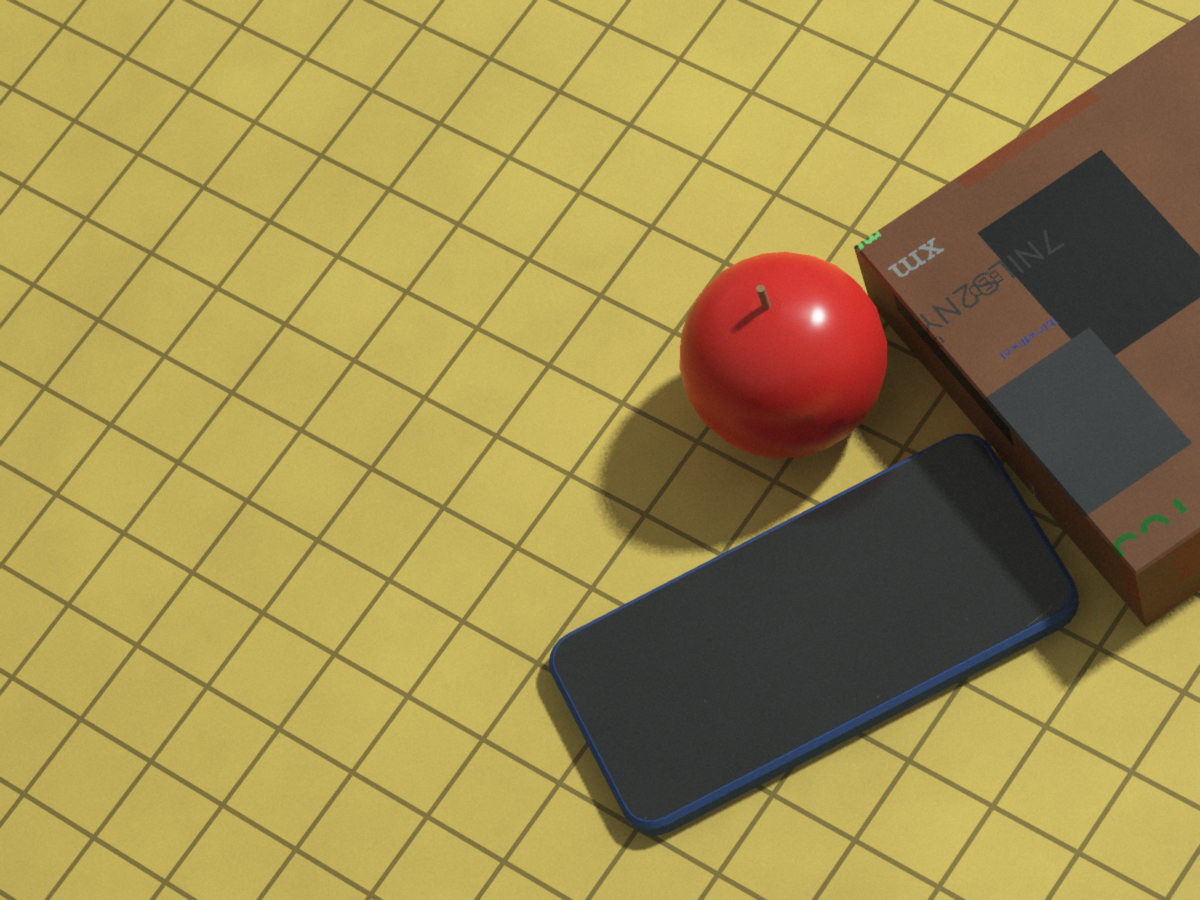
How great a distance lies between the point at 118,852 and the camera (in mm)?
1137

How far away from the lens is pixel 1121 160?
1.14 meters

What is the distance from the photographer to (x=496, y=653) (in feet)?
3.75

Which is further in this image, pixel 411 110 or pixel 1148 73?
pixel 411 110

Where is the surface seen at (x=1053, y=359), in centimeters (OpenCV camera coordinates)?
(13.2, -2.6, 111.1)

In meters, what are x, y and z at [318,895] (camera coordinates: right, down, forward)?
(-0.082, 0.131, 1.116)

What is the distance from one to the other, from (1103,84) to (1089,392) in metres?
0.11

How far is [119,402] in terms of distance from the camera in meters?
1.22

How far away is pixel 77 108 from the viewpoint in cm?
127.7

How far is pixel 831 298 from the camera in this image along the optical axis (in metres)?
1.12

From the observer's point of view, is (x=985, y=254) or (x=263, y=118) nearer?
(x=985, y=254)

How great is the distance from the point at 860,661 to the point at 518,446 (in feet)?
0.45

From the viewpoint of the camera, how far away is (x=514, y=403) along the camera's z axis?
1.18m

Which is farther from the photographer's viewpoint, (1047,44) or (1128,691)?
(1047,44)

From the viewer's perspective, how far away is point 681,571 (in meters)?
1.14

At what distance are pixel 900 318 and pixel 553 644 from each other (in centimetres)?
14.3

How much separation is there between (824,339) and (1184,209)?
0.378 feet

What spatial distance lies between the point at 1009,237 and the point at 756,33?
141mm

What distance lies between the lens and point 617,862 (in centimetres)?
110.1

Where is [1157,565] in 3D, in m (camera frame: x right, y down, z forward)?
(0.157, 0.033, 1.075)

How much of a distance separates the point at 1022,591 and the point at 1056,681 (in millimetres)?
28
